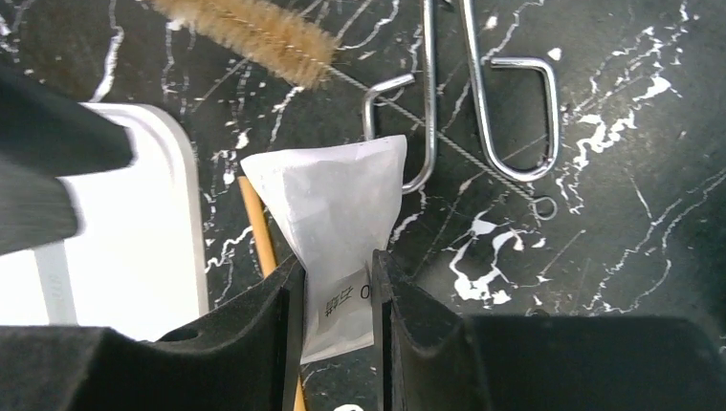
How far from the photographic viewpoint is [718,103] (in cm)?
14.3

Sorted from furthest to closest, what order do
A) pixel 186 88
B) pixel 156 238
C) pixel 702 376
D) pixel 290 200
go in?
pixel 156 238
pixel 186 88
pixel 290 200
pixel 702 376

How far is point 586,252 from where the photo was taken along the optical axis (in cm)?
17.0

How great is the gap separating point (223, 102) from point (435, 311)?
0.166 metres

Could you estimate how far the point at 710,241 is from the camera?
6.07 inches

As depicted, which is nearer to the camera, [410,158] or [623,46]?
[623,46]

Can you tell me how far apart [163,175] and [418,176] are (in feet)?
0.455

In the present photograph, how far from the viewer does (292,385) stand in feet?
0.400

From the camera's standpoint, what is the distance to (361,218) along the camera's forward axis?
0.448ft

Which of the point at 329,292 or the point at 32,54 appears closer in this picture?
the point at 329,292

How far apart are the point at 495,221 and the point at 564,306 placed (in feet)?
0.156

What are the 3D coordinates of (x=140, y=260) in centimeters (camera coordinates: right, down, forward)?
(-13.3, 3.3, 24.5)

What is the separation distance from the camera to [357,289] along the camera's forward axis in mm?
141

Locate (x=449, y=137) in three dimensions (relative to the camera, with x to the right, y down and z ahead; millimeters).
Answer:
(36, -29, 177)

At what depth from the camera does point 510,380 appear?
1.27 inches

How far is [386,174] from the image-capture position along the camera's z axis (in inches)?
5.40

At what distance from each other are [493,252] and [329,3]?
0.130 metres
